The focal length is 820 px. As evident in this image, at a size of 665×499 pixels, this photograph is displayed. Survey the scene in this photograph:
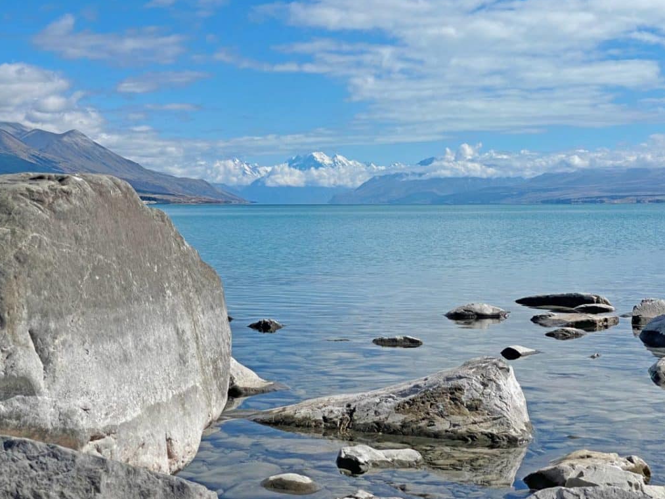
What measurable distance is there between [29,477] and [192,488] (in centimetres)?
169

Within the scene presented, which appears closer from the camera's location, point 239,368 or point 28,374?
point 28,374

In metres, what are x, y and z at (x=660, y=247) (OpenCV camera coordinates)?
(29.30, -0.20, 73.51)

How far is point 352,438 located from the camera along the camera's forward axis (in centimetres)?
1470

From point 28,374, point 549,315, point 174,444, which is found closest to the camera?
point 28,374

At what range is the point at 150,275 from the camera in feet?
40.4

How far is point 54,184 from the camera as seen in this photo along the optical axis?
36.1ft

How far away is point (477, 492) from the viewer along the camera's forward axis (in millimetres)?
12123

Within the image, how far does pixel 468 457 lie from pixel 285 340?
40.1 ft

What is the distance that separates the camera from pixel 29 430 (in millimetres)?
9192

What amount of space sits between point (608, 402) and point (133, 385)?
10.7 metres

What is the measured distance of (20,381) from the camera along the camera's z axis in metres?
9.18

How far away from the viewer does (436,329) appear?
27.2 m

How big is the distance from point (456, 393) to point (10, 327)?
330 inches

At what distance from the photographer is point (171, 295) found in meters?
12.9

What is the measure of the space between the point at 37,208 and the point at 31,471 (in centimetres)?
355

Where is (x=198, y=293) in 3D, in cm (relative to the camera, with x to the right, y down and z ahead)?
(-229, 76, 1408)

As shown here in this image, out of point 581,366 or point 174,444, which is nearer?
point 174,444

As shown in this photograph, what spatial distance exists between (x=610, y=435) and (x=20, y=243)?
10742 mm

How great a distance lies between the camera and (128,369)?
1101 cm

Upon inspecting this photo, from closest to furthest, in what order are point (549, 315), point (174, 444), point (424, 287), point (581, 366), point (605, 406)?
point (174, 444) → point (605, 406) → point (581, 366) → point (549, 315) → point (424, 287)

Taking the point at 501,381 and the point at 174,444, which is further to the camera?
the point at 501,381

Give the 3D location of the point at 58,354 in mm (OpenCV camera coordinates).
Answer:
(-3242, 1245, 9724)
